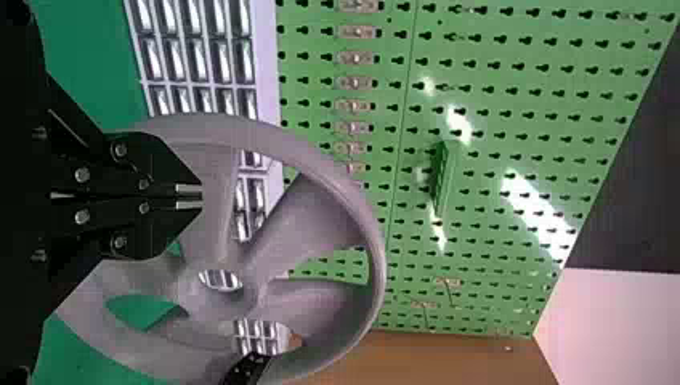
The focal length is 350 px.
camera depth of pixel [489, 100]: 74 cm
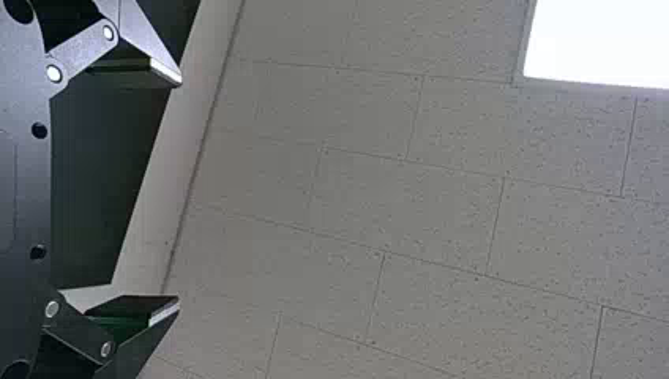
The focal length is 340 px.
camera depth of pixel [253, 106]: 130 cm
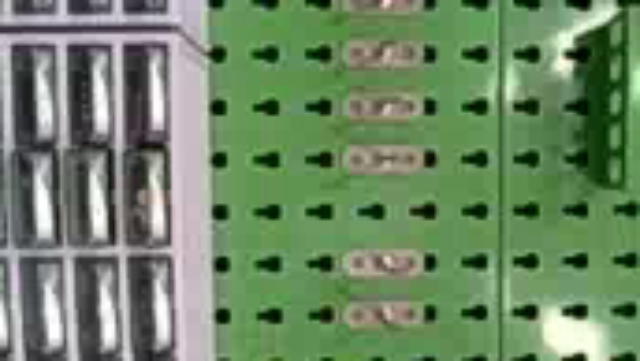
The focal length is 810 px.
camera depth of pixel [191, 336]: 67 cm
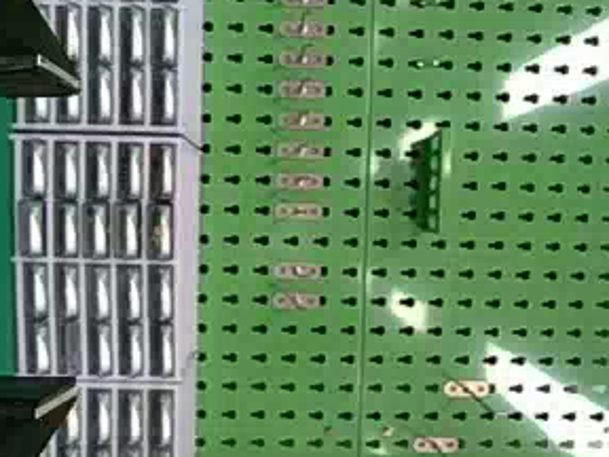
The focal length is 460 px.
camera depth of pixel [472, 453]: 79 cm
